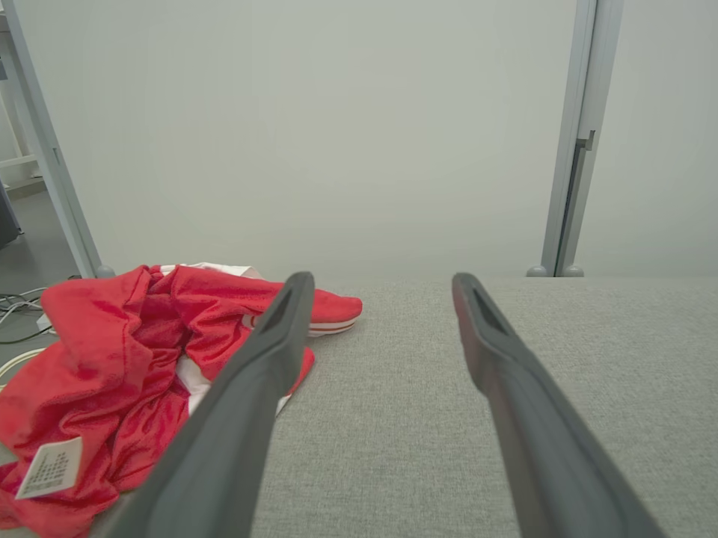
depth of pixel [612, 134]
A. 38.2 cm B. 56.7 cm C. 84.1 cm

B

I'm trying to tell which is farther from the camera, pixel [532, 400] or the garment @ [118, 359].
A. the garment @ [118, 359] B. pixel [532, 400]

A

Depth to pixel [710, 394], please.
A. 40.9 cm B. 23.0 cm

B

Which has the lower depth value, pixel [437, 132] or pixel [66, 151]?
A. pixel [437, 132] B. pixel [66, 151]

A

